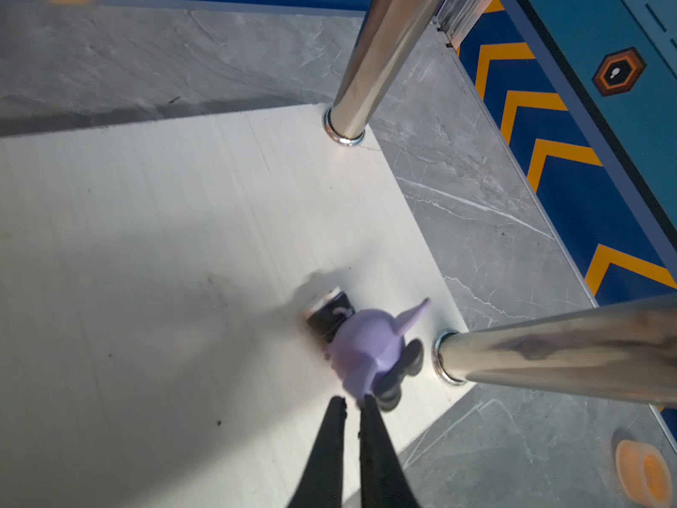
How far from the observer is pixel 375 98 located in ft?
0.55

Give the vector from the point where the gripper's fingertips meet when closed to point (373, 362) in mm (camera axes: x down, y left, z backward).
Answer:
(-11, -8, -10)

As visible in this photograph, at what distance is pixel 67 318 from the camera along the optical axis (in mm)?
120

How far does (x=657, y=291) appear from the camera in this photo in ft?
1.12

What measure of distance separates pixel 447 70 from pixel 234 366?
42.0 cm

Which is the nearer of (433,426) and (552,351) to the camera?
(552,351)

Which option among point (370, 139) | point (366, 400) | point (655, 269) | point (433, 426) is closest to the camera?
point (366, 400)

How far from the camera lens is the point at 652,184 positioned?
316 millimetres

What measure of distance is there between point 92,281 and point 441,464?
24.9 centimetres

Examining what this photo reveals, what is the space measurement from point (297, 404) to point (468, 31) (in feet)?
1.82

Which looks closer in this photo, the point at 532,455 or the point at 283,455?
the point at 283,455

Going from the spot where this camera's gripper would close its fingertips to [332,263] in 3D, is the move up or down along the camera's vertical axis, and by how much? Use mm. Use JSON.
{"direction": "up", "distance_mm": 44}

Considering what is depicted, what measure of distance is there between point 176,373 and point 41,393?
0.04 metres

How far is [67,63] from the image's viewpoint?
0.21 meters

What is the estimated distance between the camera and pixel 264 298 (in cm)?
14.7

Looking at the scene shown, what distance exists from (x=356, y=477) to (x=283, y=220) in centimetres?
12.3

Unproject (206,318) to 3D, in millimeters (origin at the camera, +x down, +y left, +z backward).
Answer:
(28, 61, -136)

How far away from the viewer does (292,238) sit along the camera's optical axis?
0.16 m

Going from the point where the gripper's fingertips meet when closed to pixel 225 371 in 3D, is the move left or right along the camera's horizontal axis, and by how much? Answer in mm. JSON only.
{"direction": "left", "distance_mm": 56}

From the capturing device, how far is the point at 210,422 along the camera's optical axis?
0.12m

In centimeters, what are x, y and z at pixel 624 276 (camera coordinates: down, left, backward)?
(2.9, -39.3, -36.7)

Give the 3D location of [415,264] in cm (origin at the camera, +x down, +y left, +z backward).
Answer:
(0.6, -5.1, -18.4)

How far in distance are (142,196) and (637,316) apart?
0.20 meters

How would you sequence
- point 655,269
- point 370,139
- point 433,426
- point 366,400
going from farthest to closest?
1. point 655,269
2. point 433,426
3. point 370,139
4. point 366,400

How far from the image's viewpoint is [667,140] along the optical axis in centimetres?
29.5

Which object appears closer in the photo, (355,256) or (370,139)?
(355,256)

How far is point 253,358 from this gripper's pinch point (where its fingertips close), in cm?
6.2
